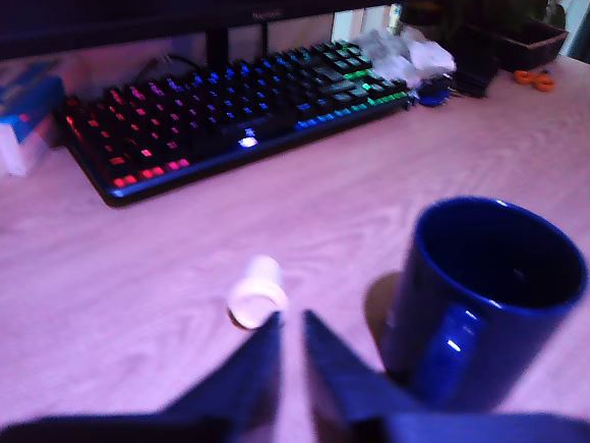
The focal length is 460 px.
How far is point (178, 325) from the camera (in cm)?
29.7
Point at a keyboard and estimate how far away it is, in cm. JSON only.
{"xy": [158, 134], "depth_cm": 39.8}
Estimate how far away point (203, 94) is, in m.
0.451
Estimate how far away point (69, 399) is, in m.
0.257
